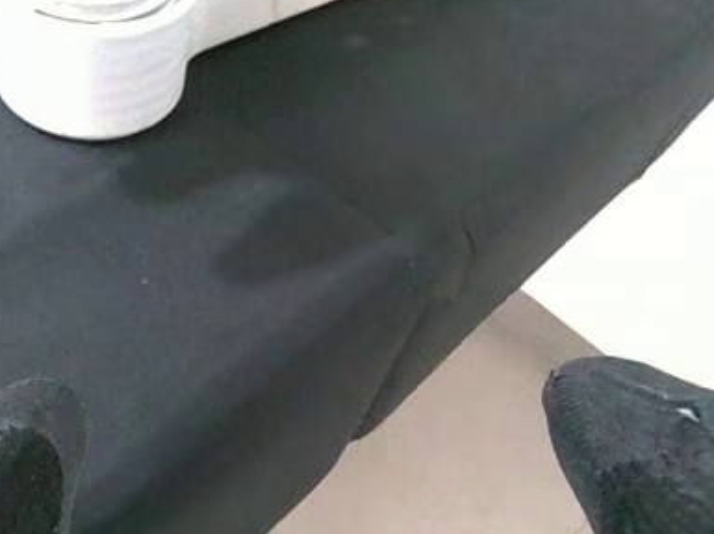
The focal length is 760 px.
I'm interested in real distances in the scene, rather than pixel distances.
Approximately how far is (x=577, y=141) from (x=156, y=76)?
16.9cm

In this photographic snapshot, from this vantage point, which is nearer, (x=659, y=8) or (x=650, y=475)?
(x=650, y=475)

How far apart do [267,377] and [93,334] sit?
49mm

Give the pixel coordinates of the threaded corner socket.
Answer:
(95,17)

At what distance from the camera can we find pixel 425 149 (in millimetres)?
275

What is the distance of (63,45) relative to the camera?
199mm

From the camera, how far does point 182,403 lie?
0.638ft

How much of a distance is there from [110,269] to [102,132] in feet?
0.16

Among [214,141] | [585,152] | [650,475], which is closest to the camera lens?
[650,475]

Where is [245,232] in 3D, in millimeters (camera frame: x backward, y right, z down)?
(-231, -34, -11)

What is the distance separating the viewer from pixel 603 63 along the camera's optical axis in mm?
331

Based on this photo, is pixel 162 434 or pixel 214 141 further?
pixel 214 141

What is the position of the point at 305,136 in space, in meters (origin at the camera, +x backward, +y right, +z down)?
(-0.262, -0.018, -0.045)

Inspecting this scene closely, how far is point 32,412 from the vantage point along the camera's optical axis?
0.08 meters

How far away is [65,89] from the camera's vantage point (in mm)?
214

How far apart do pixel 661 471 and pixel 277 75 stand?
0.741 feet

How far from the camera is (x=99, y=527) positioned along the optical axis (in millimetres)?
172

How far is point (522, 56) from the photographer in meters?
0.32
